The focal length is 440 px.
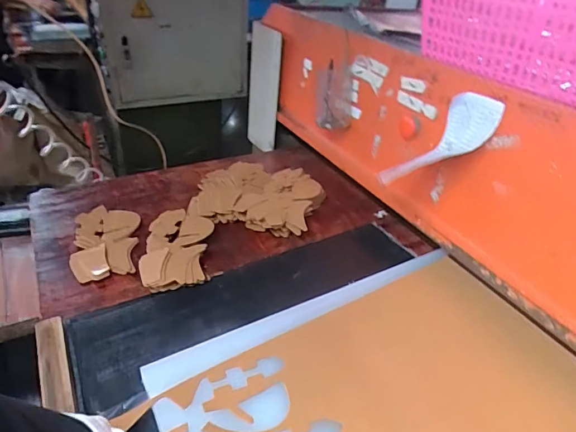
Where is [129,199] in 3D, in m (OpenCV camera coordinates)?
(-0.337, -0.035, 0.934)

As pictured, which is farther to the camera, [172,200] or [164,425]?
[172,200]

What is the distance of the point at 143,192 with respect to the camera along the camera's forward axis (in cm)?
96.1

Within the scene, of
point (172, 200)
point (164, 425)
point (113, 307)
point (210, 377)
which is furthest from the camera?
point (172, 200)

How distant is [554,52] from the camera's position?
0.544 m

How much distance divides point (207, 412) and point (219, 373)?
2.21 inches

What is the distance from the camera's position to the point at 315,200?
2.959 ft

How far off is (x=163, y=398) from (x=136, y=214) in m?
0.442

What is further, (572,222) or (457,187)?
(457,187)

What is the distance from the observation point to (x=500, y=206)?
25.36 inches

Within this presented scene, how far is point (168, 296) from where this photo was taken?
70.6cm

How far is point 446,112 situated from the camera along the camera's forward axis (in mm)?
697

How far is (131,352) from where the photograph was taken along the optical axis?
61.0 centimetres

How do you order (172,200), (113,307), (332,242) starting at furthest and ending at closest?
(172,200) > (332,242) > (113,307)

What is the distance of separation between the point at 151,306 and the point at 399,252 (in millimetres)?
430

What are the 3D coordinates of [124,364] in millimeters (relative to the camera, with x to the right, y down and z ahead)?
(-219, 200, 589)

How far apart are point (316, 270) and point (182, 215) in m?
0.291

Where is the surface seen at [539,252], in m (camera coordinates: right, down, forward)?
(0.345, 0.050, 0.603)

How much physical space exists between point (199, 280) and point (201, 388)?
21.1 centimetres

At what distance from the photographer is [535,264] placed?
611 millimetres

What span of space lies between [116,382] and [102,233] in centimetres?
33.6

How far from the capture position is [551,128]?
54.8 cm

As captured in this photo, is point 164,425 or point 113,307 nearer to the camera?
point 164,425
